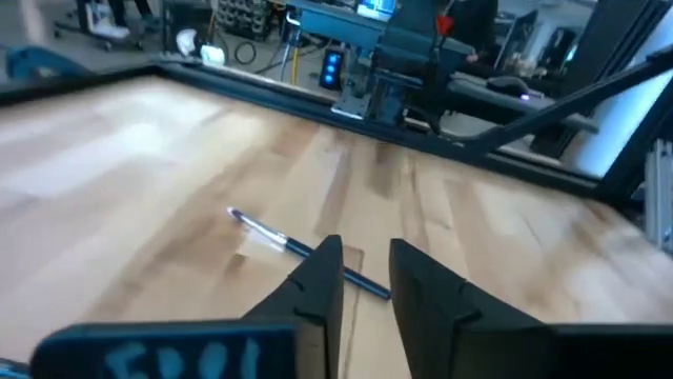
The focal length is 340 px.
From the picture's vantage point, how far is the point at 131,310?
0.175m

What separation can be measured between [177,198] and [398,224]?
0.619 ft

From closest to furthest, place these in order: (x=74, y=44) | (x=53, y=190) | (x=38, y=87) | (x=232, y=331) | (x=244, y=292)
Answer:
(x=232, y=331) → (x=244, y=292) → (x=53, y=190) → (x=38, y=87) → (x=74, y=44)

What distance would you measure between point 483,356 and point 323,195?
0.278 m

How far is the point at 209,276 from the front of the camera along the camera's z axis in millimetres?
207

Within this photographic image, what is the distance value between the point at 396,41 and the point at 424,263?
16.60 inches

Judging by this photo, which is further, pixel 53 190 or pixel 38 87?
pixel 38 87

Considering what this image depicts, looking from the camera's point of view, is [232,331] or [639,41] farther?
[639,41]

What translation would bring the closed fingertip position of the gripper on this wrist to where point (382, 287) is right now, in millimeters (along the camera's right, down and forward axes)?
(19, 45, 121)

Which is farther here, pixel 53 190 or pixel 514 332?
pixel 53 190

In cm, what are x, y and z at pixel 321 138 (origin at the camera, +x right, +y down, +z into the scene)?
(-2.4, -7.2, 45.6)

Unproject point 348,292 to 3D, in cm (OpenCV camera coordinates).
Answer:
(0.6, 6.5, 22.4)

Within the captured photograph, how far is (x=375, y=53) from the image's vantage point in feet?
1.511

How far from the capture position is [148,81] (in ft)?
1.582

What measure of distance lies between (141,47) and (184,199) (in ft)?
13.213

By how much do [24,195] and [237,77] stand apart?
376mm

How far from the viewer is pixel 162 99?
438 millimetres

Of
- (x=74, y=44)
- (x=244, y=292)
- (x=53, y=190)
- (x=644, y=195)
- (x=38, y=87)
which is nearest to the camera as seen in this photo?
(x=244, y=292)

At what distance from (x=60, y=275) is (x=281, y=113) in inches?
14.33

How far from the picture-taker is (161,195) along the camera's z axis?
0.869 ft

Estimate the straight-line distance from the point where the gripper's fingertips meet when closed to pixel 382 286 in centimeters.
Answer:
13.0

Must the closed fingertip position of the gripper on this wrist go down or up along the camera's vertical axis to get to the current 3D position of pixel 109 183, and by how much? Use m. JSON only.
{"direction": "up", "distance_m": 0.026}

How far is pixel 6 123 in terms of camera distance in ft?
0.979

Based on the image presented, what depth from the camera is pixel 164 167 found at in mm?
301

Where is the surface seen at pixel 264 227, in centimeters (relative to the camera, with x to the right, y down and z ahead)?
(-5.7, 2.7, 25.9)

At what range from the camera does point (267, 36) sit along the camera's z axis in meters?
4.397

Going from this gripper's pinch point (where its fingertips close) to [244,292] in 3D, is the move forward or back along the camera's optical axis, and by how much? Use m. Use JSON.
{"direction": "forward", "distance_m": 0.094}
